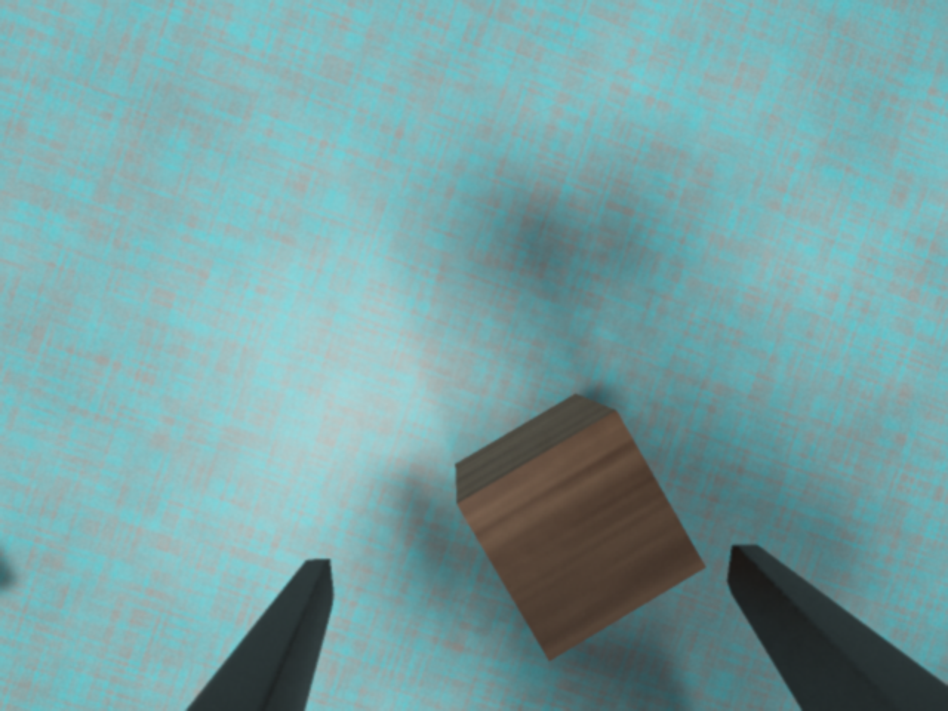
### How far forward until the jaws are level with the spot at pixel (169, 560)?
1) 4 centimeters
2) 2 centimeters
1)

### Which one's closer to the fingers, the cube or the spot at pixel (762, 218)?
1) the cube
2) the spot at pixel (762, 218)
1)

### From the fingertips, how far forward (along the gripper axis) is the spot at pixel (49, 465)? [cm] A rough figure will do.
4 centimeters

